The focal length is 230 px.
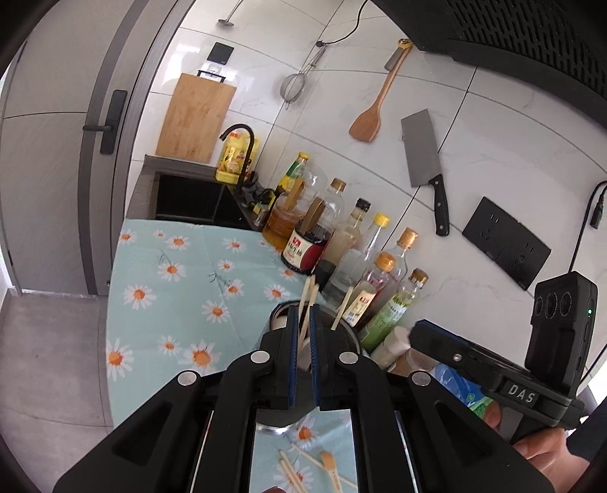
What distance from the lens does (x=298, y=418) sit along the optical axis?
0.251m

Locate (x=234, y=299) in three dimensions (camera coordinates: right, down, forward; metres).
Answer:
(-0.137, 0.088, 0.436)

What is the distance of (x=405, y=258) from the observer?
1.541 feet

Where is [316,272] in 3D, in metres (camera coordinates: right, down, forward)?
(0.029, 0.045, 0.581)

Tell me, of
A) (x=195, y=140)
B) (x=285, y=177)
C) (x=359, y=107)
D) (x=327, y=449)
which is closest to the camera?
(x=327, y=449)

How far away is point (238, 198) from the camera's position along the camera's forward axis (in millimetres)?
881

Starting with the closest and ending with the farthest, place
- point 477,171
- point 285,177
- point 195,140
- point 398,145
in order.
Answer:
point 477,171 → point 398,145 → point 285,177 → point 195,140

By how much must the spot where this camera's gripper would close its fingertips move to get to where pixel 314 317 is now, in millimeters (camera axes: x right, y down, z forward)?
(5, -3, -19)

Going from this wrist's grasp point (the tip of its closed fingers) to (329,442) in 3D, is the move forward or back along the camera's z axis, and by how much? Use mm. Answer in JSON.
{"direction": "forward", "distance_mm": 128}

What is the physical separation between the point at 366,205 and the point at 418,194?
4.72 inches

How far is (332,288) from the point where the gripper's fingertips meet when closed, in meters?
0.423

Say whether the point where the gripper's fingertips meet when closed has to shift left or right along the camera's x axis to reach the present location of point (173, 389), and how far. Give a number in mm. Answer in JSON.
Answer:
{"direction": "left", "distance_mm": 42}

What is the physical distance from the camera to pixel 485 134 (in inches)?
12.46

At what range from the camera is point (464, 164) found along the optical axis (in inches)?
14.31

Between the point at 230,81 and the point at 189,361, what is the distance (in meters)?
0.991

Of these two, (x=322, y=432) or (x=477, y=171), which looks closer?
(x=322, y=432)

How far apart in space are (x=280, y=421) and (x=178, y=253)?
396 millimetres

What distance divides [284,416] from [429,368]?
29.4cm

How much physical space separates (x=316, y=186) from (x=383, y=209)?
0.188m

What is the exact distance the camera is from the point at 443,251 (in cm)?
40.4

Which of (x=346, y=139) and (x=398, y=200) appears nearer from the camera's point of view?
(x=398, y=200)

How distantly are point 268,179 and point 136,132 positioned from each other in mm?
629

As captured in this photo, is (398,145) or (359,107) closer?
(398,145)

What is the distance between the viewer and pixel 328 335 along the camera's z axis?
95 millimetres

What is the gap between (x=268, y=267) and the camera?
579mm

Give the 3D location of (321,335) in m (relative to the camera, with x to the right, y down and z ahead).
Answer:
(0.007, 0.034, 0.093)

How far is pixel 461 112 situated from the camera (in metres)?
0.349
